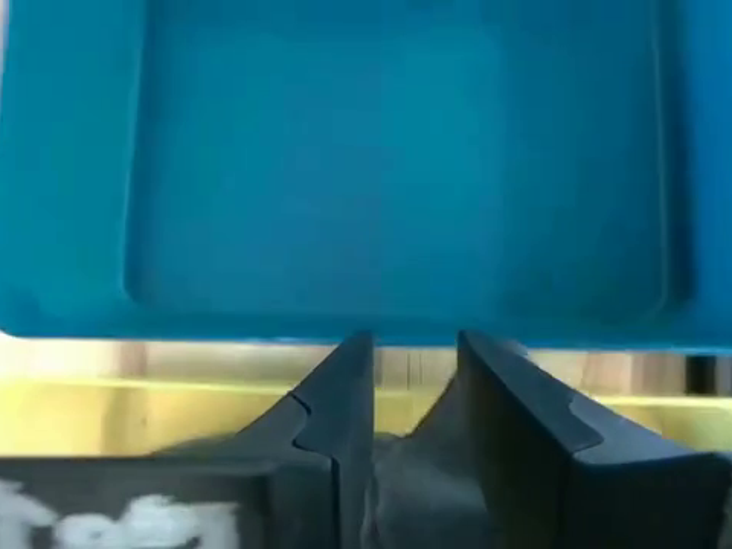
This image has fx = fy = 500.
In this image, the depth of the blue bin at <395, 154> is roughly 22.2 cm.
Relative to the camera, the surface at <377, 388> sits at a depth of 20.5 cm.
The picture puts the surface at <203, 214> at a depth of 22.4 cm.
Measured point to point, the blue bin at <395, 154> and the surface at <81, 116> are 12.9 cm apart.
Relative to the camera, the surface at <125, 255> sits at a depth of 22.2 cm.
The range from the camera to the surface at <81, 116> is 19.8 cm.
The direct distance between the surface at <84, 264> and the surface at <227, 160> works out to 7.4 cm.
